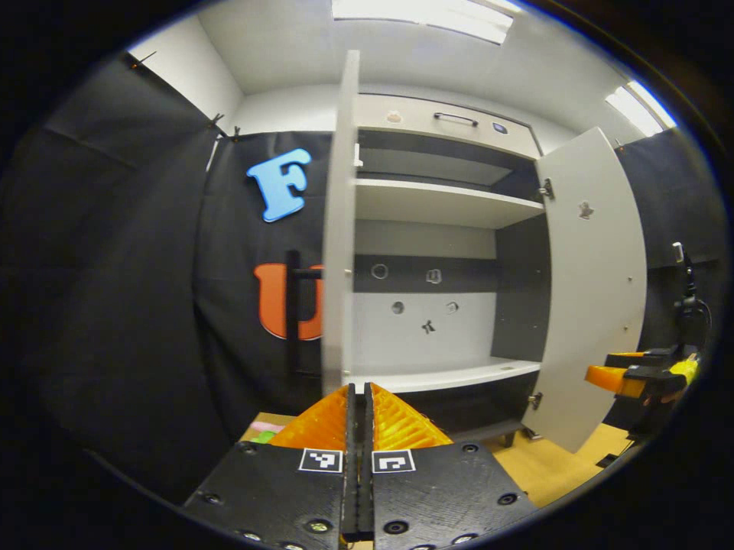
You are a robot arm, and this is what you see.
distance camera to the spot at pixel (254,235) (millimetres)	803
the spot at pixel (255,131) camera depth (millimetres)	1060
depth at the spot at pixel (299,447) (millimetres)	66
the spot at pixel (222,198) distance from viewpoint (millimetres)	763
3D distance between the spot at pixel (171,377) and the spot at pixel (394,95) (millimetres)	1073
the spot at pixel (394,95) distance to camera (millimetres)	434
